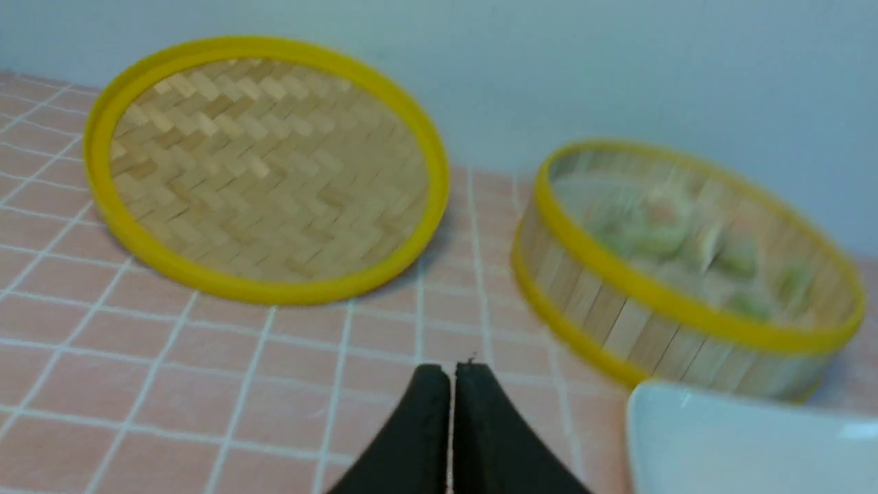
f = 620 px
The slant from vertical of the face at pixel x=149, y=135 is 64 degrees.
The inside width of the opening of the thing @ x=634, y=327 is 250 mm.
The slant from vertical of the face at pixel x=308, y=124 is 57 degrees.
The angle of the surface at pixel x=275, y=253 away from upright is 85 degrees.
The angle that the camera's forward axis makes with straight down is 59 degrees.
